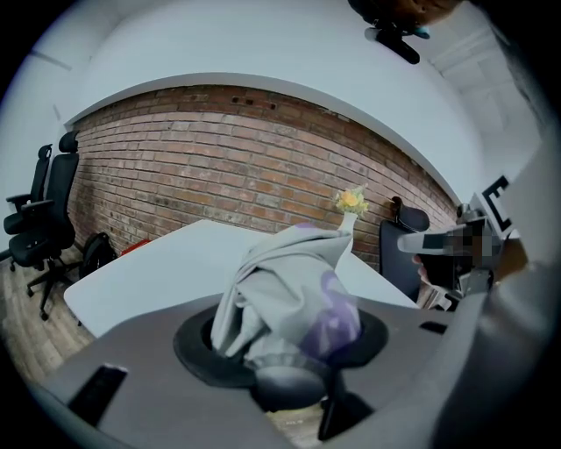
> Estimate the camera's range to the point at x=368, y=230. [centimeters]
68.9 cm
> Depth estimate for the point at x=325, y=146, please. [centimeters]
57.3 cm
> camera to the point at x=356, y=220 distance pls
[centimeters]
67.1 cm
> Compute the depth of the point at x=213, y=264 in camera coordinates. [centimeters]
30.6 cm
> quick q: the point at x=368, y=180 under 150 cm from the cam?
yes
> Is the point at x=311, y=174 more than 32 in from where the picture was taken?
no
